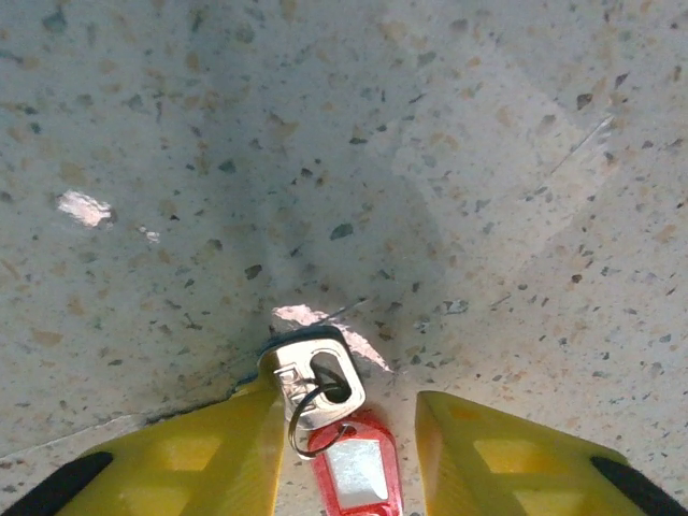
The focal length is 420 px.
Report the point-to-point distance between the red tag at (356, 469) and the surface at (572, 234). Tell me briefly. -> 8.0 centimeters
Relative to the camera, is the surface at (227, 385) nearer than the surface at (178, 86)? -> no
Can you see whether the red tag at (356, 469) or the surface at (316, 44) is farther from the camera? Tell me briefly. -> The red tag at (356, 469) is the farther one.
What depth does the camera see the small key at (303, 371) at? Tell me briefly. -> Close to 9.2 centimeters.
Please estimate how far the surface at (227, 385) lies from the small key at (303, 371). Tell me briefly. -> 1.7 centimeters or so.
